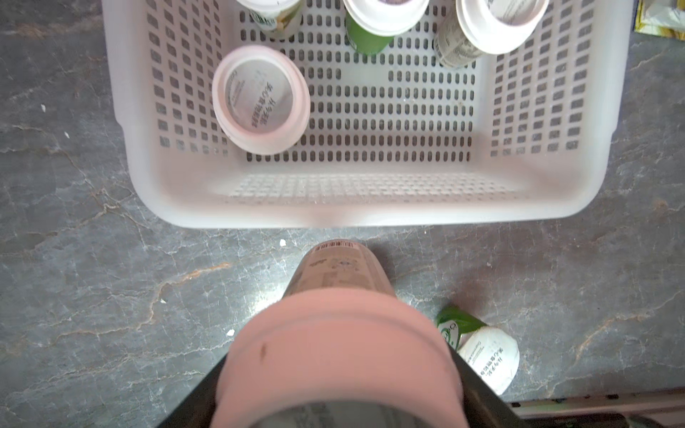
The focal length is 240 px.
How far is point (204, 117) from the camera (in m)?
0.207
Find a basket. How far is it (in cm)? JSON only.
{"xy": [426, 143], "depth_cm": 27.3}
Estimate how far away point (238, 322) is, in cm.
27.9
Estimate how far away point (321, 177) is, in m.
0.250
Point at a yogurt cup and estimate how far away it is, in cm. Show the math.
Position in the image: (260, 92)
Edges: (215, 112), (307, 86)
Size in the image = sqrt((307 - 215)^2 + (112 - 86)^2) = 96 px
Actual size: about 6.9 cm
Distance from the camera = focal length * actual size / size in the image = 240 * 6.9 / 96 = 17.2 cm
